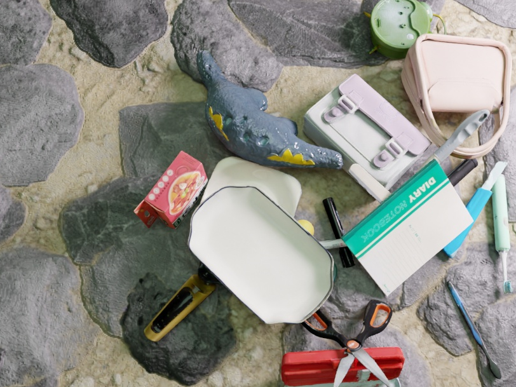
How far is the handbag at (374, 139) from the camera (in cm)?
106.0
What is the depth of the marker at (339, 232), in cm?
104.5
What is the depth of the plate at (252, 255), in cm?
97.6
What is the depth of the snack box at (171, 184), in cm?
98.7
